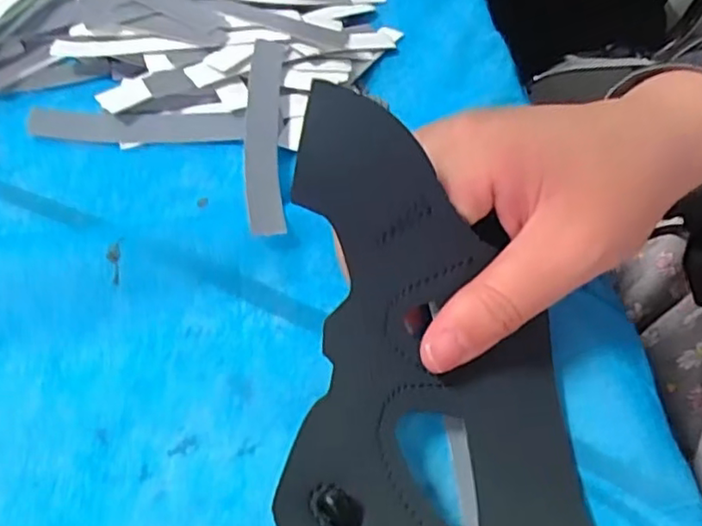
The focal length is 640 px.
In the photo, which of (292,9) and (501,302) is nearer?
(501,302)

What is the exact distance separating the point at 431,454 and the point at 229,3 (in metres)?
0.23

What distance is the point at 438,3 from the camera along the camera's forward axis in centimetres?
35.1

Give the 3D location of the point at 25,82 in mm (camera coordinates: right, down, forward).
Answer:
(-145, -80, 287)

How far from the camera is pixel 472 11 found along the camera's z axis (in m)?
0.35

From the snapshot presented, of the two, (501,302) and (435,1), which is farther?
(435,1)

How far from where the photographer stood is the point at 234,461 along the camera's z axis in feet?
0.66

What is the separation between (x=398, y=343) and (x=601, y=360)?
7.6 cm

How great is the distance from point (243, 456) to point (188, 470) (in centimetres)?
1.7

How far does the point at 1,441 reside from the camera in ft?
0.66

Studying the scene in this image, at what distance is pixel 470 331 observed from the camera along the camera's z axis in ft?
0.65

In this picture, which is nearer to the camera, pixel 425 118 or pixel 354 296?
pixel 354 296

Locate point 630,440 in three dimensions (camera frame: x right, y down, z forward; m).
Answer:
(0.092, 0.058, 0.207)

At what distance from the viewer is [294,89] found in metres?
0.29

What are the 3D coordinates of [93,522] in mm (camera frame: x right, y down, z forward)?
(-76, 77, 187)

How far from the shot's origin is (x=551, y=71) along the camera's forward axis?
909 millimetres

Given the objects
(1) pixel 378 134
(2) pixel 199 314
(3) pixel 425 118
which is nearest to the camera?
(1) pixel 378 134

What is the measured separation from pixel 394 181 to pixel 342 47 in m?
0.14

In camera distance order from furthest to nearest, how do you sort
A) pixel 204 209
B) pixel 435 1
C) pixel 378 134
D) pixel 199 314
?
pixel 435 1, pixel 204 209, pixel 199 314, pixel 378 134

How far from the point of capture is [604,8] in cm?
106.4

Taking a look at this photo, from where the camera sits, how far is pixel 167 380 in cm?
21.5

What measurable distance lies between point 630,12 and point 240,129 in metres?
0.97

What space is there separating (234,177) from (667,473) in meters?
0.19
